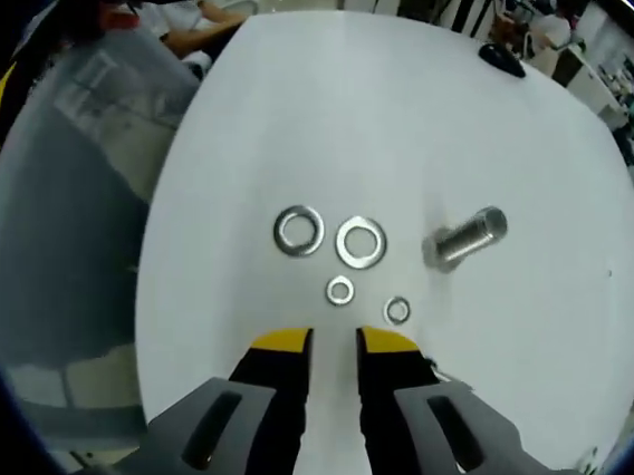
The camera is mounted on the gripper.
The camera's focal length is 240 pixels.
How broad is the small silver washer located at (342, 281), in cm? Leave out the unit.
1.8
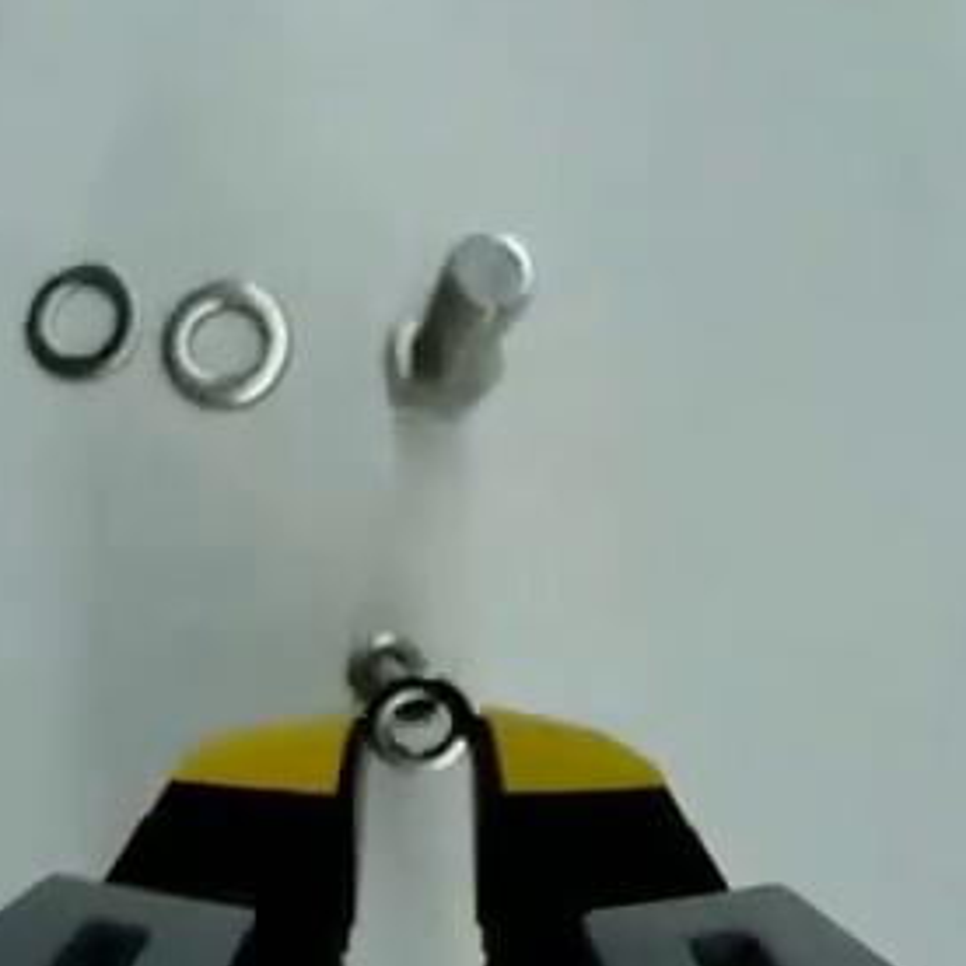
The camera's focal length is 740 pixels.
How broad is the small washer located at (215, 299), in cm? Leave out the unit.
3.4
